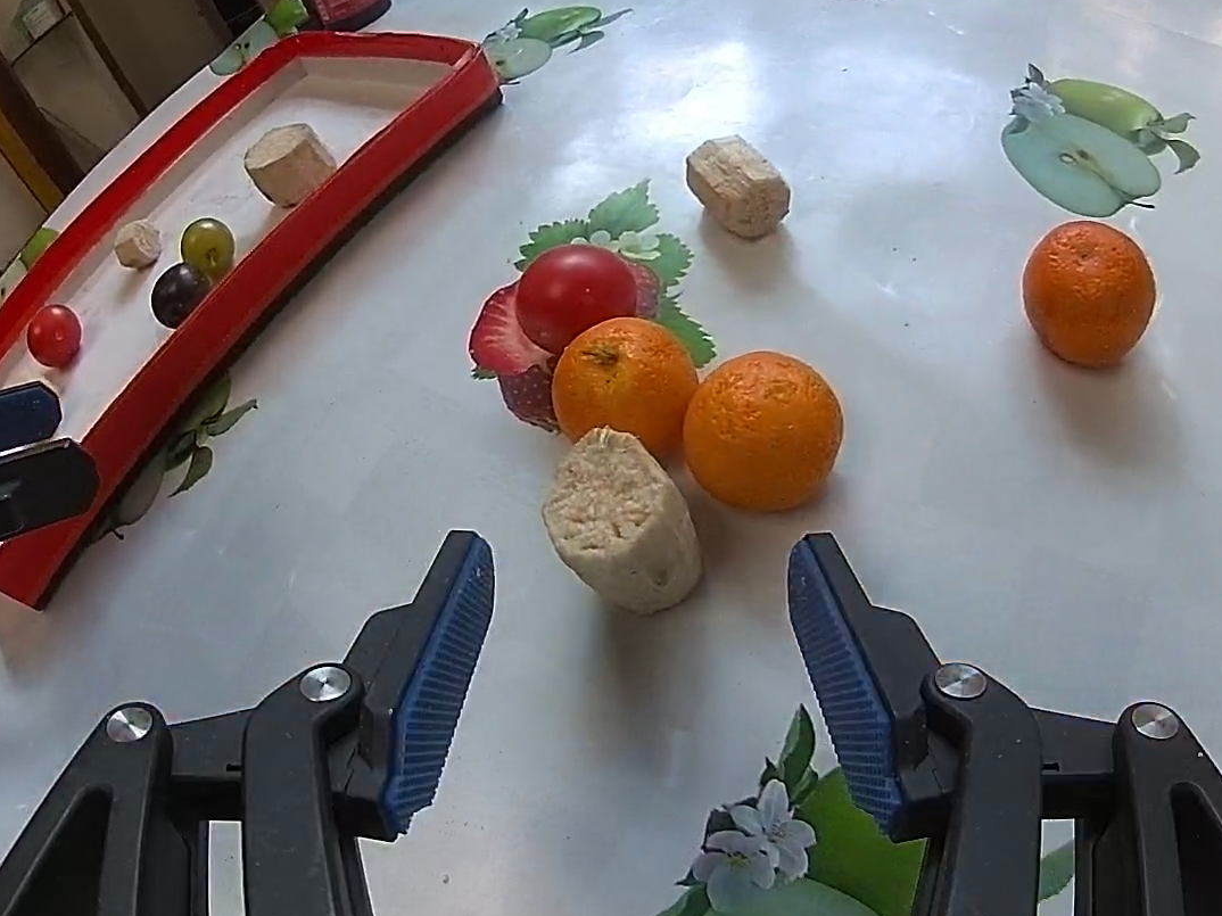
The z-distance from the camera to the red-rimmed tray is 32.4cm.
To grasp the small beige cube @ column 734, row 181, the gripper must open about 2.3cm.
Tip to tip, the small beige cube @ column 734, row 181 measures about 3.3cm.
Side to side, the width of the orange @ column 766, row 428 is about 3.3cm.
